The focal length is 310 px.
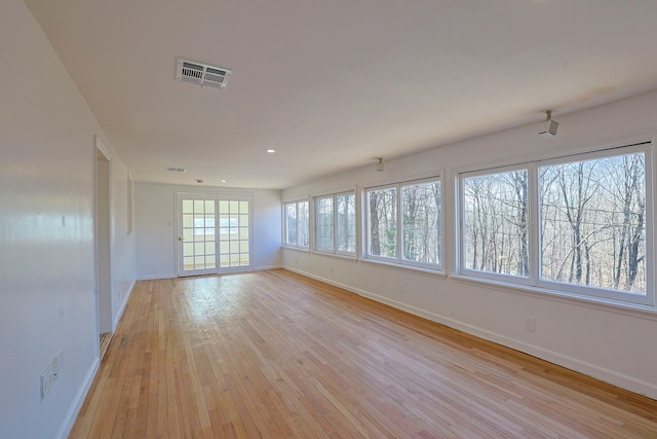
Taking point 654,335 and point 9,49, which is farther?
point 654,335

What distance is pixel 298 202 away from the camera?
8086mm

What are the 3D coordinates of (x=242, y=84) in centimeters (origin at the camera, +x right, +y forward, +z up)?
(-62, 222, 97)

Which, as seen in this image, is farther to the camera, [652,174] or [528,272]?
[528,272]

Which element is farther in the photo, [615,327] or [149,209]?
[149,209]

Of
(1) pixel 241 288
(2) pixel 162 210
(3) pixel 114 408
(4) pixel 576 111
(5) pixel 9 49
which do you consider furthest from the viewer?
(2) pixel 162 210

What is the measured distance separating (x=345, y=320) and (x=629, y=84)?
11.9ft

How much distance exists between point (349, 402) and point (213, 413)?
0.99 m

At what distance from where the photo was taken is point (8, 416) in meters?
1.24

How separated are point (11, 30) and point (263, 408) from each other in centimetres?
254

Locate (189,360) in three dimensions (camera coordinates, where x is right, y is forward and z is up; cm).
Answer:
(-138, 305, -139)

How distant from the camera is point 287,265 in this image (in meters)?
8.56

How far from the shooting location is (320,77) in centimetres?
212

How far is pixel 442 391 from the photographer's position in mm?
2457

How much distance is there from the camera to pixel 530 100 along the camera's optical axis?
2.52 meters

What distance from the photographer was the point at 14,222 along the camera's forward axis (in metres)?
1.34

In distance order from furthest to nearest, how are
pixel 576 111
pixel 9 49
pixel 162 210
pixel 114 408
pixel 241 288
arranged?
pixel 162 210, pixel 241 288, pixel 576 111, pixel 114 408, pixel 9 49

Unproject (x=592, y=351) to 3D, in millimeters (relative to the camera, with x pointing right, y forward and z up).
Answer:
(2306, 2684, -1146)

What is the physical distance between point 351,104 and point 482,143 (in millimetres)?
1887

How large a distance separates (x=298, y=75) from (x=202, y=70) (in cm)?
62

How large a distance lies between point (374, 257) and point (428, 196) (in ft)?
5.11

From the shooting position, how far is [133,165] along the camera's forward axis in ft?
16.7

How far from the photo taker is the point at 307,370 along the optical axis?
281 centimetres
